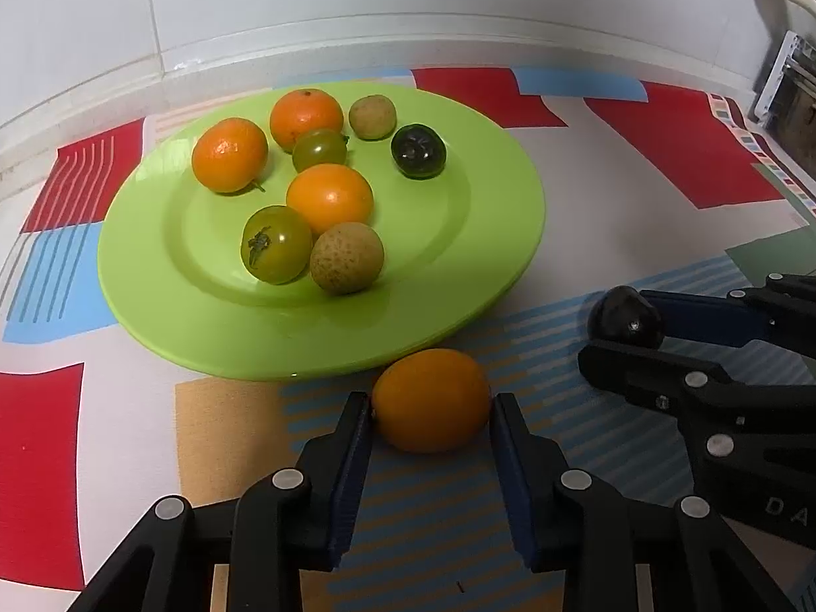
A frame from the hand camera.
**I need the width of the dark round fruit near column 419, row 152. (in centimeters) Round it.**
~3 centimeters

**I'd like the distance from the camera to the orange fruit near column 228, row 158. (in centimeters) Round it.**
~16 centimeters

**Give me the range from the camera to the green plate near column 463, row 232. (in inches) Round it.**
~7 inches

